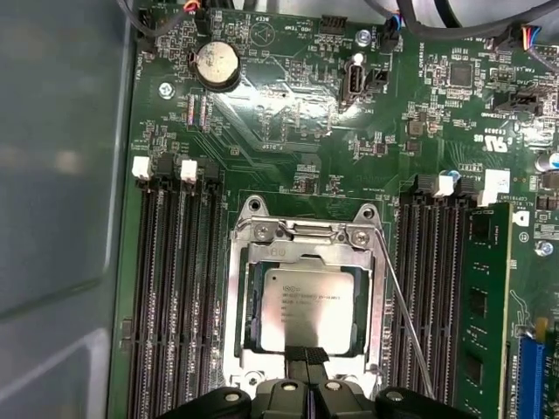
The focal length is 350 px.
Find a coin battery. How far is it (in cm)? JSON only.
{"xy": [216, 65], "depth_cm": 16.2}
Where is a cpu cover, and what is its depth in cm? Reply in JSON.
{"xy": [306, 234], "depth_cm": 16.3}
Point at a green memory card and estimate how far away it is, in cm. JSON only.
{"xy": [485, 298], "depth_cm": 15.0}
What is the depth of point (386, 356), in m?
0.169
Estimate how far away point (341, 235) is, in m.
0.165
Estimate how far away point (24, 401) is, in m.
0.109
